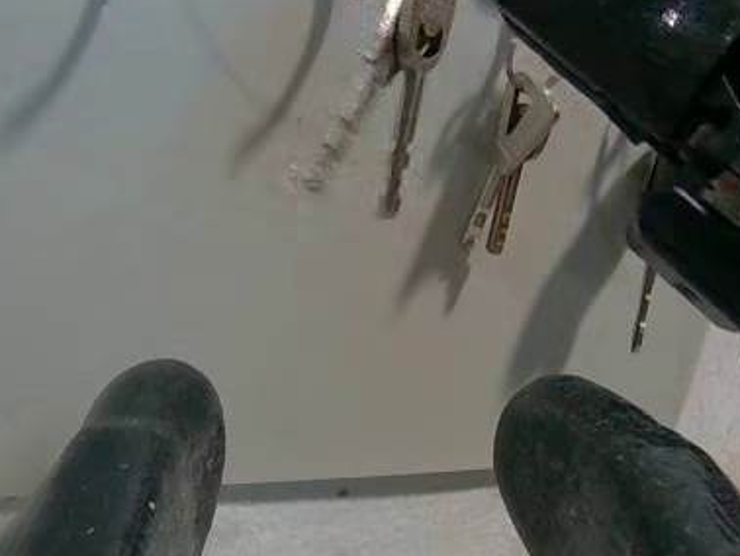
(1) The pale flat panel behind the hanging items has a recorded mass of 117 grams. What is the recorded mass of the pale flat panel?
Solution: 117 grams
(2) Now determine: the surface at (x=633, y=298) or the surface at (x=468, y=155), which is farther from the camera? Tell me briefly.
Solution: Probably the surface at (x=633, y=298).
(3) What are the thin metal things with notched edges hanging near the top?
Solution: They are keys.
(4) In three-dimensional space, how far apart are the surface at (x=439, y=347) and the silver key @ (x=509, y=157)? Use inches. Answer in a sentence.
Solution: It comes to 2.6 inches.
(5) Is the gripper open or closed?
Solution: It is open.
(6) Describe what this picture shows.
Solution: Several metal keys hang in front of a pale, flat surface, with two dark rounded gripper fingers at the bottom and a glossy black object at the upper right.
